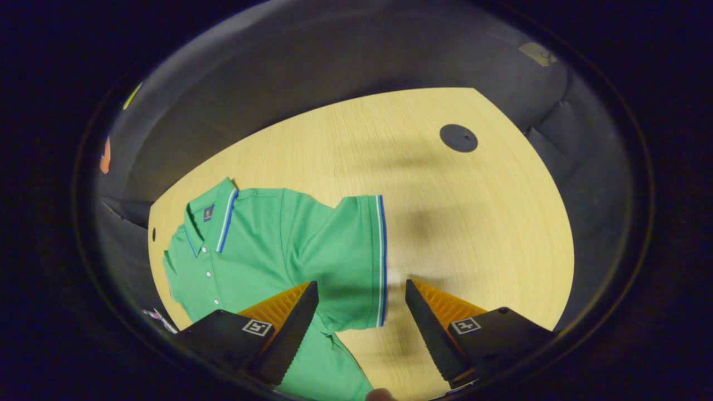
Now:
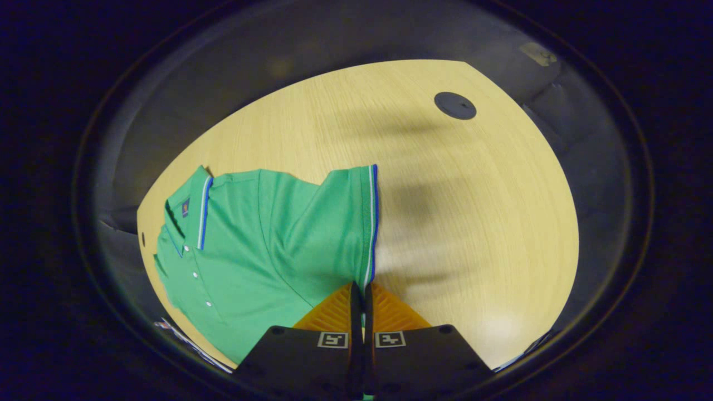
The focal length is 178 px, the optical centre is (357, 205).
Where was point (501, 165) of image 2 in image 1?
[496, 193]
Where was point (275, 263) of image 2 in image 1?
[288, 269]
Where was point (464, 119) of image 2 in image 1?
[465, 152]
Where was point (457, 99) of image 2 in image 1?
[461, 132]
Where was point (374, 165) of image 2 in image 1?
[380, 195]
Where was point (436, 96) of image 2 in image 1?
[442, 128]
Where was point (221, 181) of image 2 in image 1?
[246, 194]
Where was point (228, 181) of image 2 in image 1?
[253, 195]
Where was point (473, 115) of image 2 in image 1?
[475, 147]
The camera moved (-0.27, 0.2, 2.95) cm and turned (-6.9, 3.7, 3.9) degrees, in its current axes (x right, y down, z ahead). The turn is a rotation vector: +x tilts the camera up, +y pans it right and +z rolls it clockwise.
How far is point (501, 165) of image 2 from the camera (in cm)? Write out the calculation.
In image 1: (496, 193)
Lens distortion: too large to triangulate
Estimated depth ≈ 14.1 cm
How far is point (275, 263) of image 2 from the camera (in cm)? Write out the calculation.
In image 1: (288, 269)
Lens distortion: too large to triangulate
Estimated depth ≈ 14.9 cm
